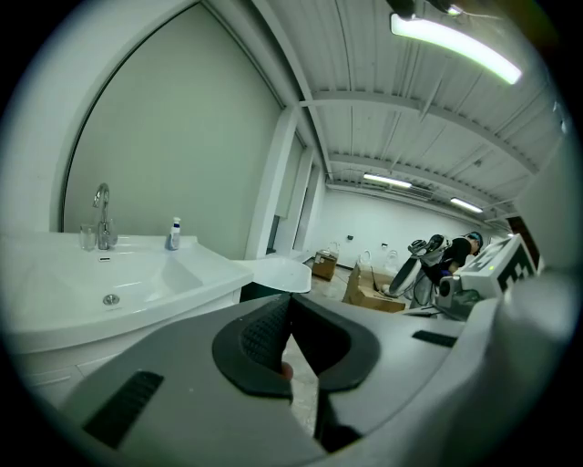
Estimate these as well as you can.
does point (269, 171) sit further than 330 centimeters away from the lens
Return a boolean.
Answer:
false
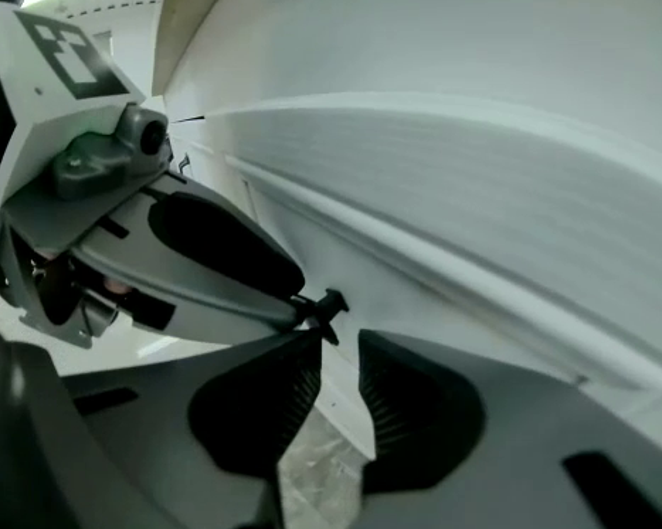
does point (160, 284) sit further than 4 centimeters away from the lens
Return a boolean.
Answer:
true
